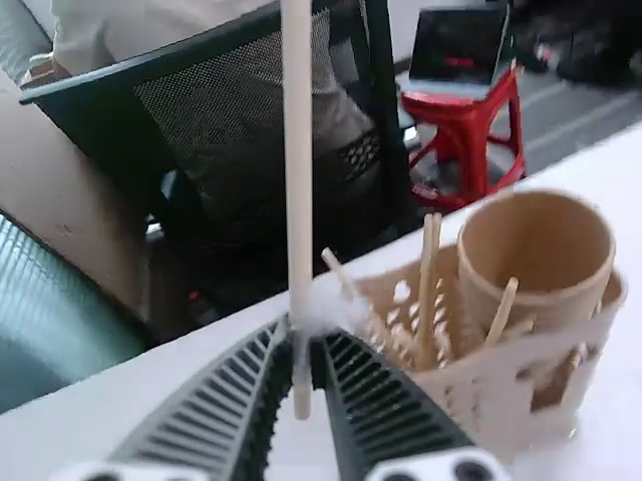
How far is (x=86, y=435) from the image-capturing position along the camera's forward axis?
16.02 inches

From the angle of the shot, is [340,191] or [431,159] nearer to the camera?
[340,191]

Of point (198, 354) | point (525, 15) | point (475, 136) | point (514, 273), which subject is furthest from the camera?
point (525, 15)

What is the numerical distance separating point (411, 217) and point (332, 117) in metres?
0.248

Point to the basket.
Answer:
(522,372)

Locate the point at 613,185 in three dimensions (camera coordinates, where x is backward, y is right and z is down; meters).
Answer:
(-0.497, 0.328, -0.054)

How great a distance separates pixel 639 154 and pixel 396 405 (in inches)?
22.02

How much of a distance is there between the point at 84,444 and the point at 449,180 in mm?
1232

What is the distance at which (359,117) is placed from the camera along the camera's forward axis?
66.3cm

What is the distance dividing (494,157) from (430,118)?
34.4cm

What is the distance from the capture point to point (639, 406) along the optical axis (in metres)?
0.313

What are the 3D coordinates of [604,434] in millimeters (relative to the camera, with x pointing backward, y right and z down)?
(-309, 199, 135)

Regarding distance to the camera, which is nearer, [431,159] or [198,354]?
[198,354]

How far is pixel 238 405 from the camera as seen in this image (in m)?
0.096

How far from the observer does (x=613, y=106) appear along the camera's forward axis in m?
1.512

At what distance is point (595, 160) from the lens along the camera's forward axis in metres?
0.528

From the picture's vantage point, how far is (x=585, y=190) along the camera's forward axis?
0.501 m

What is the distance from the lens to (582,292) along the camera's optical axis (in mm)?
220
